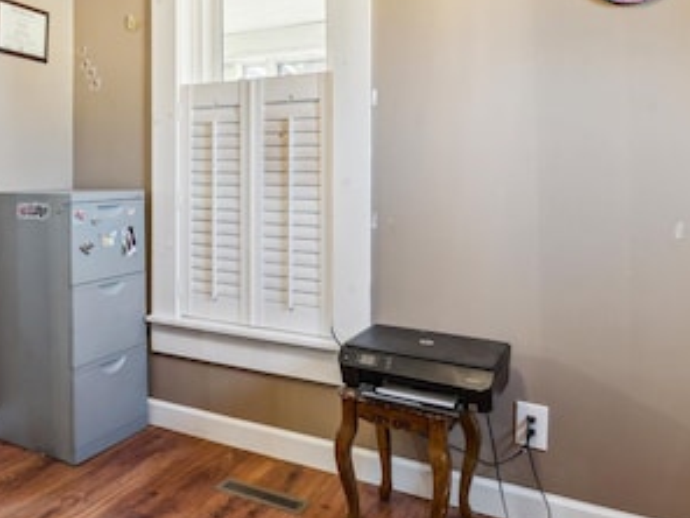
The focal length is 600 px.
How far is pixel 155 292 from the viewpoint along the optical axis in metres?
2.53

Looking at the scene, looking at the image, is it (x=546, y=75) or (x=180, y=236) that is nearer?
(x=546, y=75)

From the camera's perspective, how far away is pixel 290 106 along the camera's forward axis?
221cm

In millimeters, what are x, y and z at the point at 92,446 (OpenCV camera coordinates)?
(-1017, 744, 2278)

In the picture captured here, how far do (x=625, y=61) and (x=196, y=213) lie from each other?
1.57m

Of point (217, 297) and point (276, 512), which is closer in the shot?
point (276, 512)

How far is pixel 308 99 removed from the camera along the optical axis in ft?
7.16

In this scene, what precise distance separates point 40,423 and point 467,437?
161 cm

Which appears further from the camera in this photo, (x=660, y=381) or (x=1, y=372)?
(x=1, y=372)

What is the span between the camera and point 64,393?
7.21ft

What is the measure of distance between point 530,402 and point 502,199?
646mm

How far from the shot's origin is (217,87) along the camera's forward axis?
7.58 feet

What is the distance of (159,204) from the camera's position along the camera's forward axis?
96.9 inches

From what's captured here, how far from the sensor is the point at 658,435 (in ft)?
6.30

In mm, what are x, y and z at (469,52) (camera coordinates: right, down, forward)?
(381, -671, 1992)

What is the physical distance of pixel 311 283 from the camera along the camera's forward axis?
7.39 ft

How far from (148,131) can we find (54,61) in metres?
0.58

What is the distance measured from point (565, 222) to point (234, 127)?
4.01ft

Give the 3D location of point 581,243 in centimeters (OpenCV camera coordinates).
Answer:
(68, -5, 194)

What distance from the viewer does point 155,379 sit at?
2.60 metres

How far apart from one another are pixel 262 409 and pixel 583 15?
177 cm
